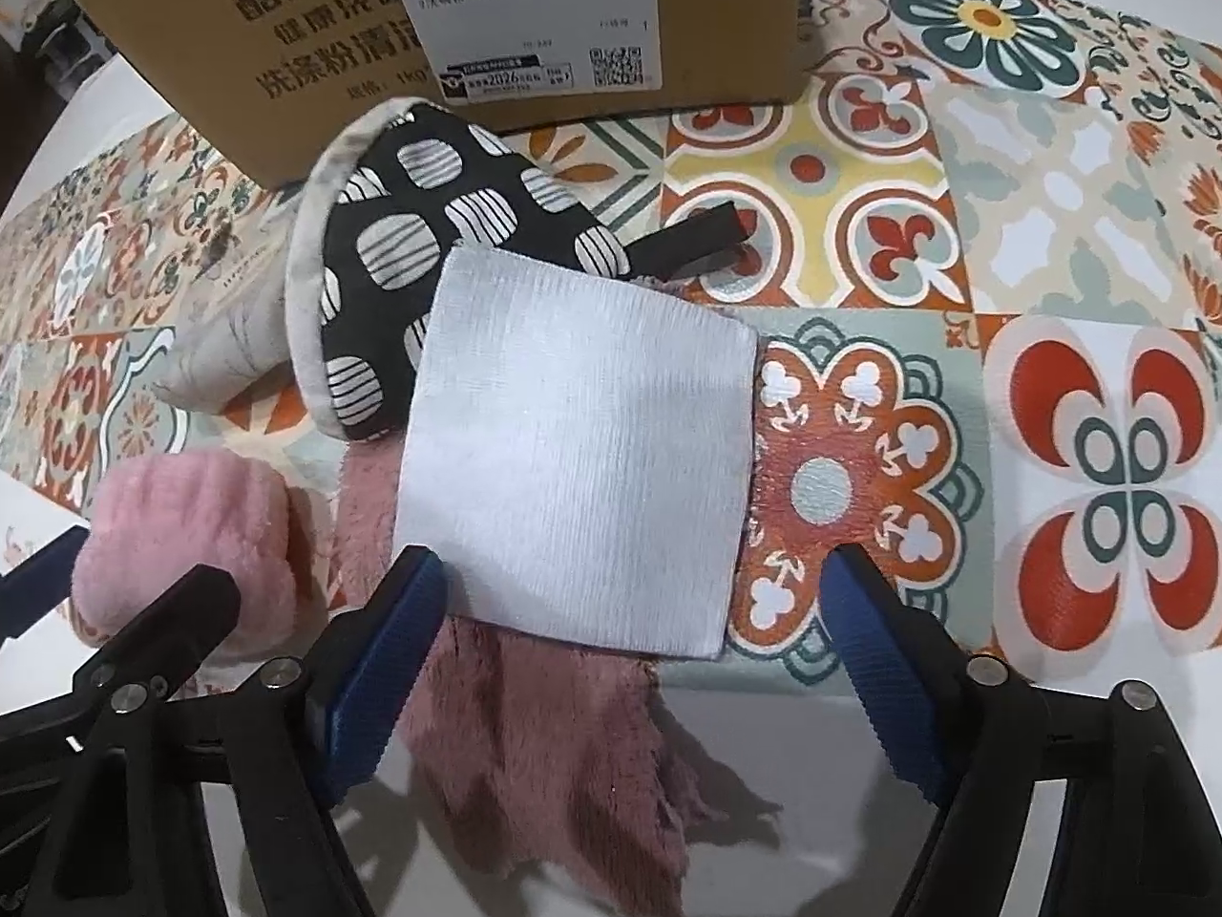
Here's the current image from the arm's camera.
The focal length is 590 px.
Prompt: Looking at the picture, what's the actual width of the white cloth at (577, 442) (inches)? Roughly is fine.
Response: That'd be about 3 in.

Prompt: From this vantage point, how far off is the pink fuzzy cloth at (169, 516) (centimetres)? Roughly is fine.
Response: Its depth is about 12 cm.

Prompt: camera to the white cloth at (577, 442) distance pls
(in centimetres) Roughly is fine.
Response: I'd say 12 cm.

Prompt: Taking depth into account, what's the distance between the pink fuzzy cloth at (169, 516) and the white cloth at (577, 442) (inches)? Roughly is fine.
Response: About 4 in apart.

